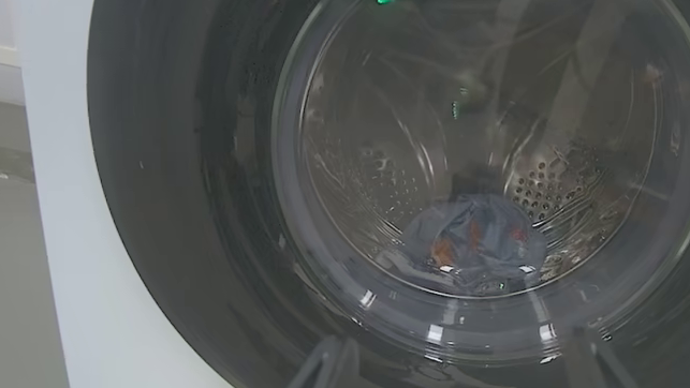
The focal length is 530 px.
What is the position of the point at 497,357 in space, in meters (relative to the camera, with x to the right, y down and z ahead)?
(0.110, 0.121, 0.363)

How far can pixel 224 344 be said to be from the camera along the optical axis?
0.363m

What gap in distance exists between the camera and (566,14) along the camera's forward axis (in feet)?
0.957

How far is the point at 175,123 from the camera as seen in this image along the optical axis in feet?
1.046

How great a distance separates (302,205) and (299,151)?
0.123 ft

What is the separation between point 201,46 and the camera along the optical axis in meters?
0.305

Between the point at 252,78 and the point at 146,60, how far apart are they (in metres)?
0.054

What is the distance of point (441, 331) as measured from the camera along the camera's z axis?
38.3cm

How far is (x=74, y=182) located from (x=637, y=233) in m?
0.374

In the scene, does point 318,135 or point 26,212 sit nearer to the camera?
point 318,135

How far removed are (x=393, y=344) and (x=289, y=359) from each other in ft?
0.232

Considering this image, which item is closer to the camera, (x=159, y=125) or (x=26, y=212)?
(x=159, y=125)

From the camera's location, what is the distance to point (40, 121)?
359 millimetres

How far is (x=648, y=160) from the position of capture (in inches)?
12.47

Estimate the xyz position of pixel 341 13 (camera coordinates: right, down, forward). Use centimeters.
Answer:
(0.0, -10.2, 31.4)

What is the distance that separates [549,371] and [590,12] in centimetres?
24.4

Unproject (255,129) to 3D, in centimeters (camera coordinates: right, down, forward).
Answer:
(-5.1, -3.8, 34.2)

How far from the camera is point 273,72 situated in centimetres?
32.7

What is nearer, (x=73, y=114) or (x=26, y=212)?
(x=73, y=114)

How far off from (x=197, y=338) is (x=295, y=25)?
208mm

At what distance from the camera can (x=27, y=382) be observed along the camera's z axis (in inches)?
27.70
